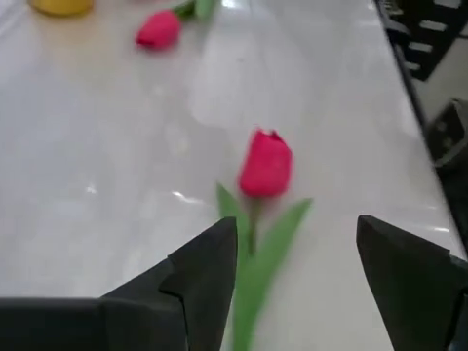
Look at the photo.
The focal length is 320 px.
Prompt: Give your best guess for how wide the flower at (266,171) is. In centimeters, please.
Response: 2.9 centimeters

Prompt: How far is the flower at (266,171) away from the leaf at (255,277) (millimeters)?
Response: 63 millimeters

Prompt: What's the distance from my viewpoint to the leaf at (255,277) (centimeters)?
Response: 18.6 centimeters

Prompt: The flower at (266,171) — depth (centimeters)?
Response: 19.3 centimeters

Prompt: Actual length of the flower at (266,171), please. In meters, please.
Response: 0.042 meters

